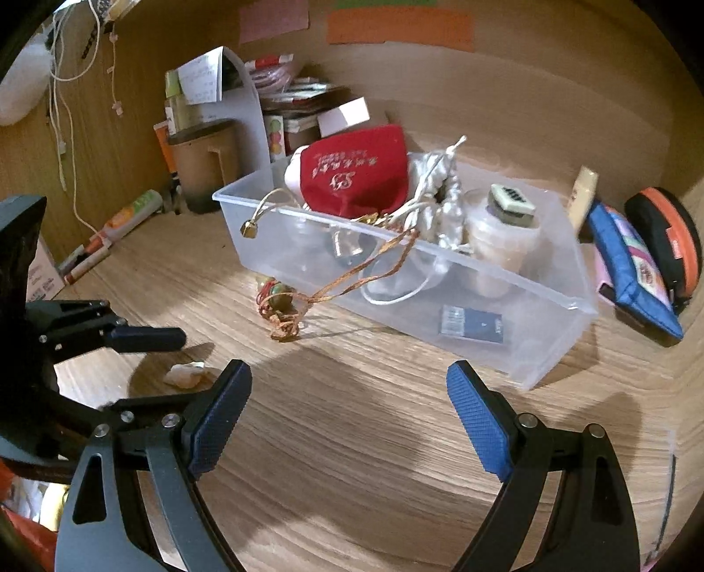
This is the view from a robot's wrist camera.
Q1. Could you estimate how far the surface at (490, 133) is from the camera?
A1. 27.8 centimeters

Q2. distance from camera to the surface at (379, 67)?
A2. 27.7 centimeters

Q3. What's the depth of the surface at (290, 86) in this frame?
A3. 28.1 centimeters

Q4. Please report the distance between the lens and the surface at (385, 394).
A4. 14.9 centimeters

